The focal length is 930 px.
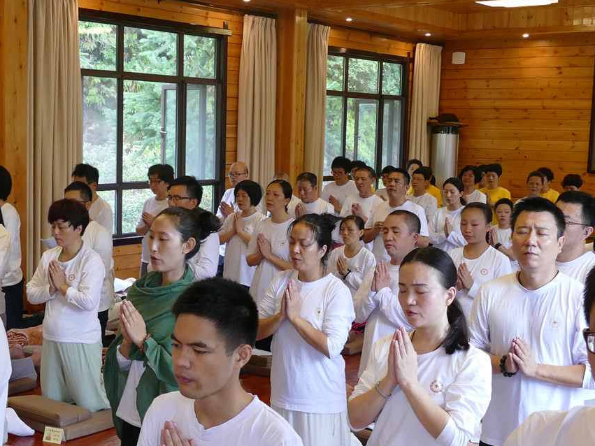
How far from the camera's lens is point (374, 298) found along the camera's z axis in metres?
4.96

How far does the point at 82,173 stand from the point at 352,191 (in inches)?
152

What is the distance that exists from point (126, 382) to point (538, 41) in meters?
12.2

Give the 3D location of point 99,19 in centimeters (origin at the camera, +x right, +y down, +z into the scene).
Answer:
(-214, -219, 995)

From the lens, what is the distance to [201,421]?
2354mm

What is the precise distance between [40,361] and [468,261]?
329 centimetres

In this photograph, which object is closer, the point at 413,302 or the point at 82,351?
the point at 413,302

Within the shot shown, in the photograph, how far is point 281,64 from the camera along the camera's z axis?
1200 cm

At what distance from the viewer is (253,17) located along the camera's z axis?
11.6 metres

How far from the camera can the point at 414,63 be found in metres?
15.1

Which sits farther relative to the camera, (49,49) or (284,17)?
(284,17)

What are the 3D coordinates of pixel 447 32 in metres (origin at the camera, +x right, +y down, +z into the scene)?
(2.26, -2.90, 14.54)

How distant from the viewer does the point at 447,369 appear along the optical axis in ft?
11.1

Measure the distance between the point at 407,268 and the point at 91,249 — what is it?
302 centimetres

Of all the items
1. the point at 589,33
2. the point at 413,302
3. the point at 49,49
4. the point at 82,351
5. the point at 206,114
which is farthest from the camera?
the point at 589,33

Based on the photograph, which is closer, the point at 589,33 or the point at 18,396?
the point at 18,396

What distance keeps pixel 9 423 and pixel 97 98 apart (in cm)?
542

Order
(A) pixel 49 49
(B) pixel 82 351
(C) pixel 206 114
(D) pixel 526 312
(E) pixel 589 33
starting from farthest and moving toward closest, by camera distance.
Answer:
(E) pixel 589 33
(C) pixel 206 114
(A) pixel 49 49
(B) pixel 82 351
(D) pixel 526 312

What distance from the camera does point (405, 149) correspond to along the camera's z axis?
49.8 ft

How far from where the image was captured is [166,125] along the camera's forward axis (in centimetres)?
1106

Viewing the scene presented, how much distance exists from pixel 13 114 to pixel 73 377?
10.6ft

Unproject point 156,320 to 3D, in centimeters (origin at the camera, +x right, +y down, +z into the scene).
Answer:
(-63, 43, 408)

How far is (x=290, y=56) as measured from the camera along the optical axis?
11.9 m
